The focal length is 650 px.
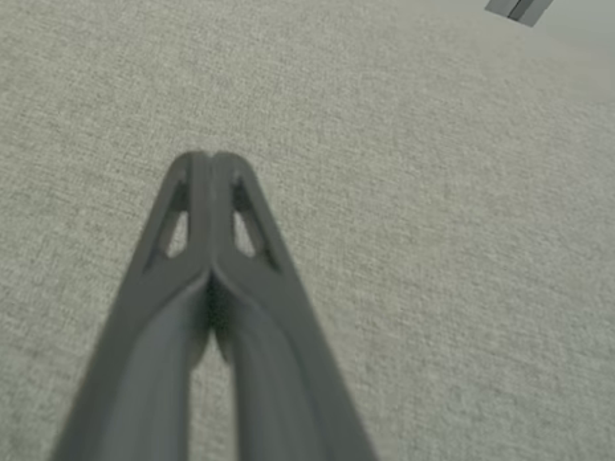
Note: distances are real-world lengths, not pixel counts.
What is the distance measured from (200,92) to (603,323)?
0.17m

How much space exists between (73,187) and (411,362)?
0.11 metres

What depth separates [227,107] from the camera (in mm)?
242

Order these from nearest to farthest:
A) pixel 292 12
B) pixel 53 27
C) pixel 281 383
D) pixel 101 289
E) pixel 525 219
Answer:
1. pixel 281 383
2. pixel 101 289
3. pixel 53 27
4. pixel 525 219
5. pixel 292 12

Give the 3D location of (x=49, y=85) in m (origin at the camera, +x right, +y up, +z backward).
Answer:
(-0.089, 0.050, -0.214)

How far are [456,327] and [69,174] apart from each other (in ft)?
0.42

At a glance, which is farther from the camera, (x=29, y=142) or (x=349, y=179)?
(x=349, y=179)

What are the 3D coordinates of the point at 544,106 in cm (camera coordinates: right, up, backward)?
(12.2, 6.5, -34.6)

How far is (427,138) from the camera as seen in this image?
281 mm

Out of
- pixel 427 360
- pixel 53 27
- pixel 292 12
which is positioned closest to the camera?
pixel 427 360

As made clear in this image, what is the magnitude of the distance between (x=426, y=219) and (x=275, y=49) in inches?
4.02

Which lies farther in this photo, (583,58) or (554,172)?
(583,58)

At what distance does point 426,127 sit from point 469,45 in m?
0.11

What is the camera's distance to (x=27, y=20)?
233 millimetres

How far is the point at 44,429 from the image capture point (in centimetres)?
15.0

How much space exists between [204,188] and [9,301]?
0.10 metres

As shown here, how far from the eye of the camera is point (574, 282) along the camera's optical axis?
25.4 centimetres

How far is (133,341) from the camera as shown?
70 millimetres

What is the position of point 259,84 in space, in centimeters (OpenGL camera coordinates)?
(-1.9, 6.0, -26.1)

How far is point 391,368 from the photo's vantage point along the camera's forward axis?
0.648ft

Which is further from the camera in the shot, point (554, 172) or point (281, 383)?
point (554, 172)

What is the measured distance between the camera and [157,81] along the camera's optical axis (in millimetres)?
238

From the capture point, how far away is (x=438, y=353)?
0.683 feet
